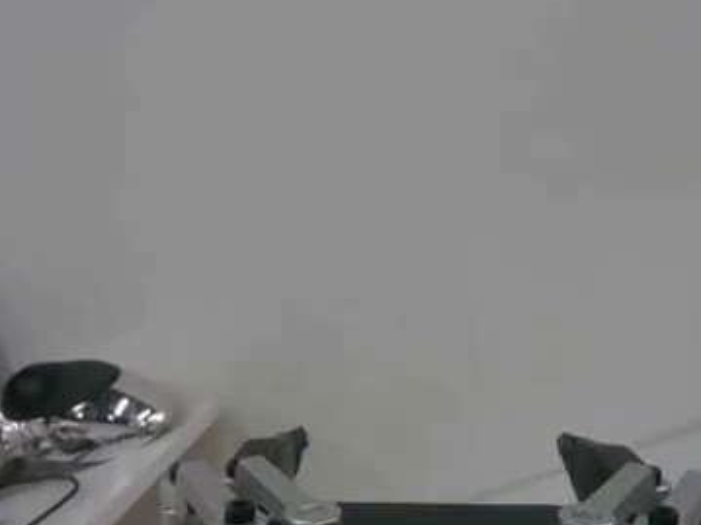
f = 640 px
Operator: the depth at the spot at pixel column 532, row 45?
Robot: Around 63.6 cm
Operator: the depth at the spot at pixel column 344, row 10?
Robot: Around 66.4 cm
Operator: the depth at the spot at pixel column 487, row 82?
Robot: Around 64.9 cm
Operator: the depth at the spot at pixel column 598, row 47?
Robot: Around 62.6 cm
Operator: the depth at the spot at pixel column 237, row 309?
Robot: Around 72.9 cm
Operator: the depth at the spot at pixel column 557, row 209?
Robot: Around 65.4 cm
